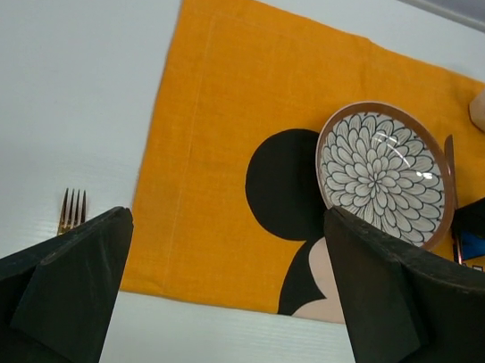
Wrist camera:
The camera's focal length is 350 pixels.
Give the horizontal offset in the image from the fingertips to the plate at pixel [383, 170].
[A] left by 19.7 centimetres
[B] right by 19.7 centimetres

[B]

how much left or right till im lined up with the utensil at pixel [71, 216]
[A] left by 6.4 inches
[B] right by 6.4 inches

[A]

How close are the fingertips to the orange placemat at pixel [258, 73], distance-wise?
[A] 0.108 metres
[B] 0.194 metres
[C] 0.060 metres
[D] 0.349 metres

[D]

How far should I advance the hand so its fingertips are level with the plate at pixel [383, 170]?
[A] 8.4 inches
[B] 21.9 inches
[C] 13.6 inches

[A]

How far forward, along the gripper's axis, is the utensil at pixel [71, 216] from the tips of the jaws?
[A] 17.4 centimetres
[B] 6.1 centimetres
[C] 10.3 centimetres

[C]

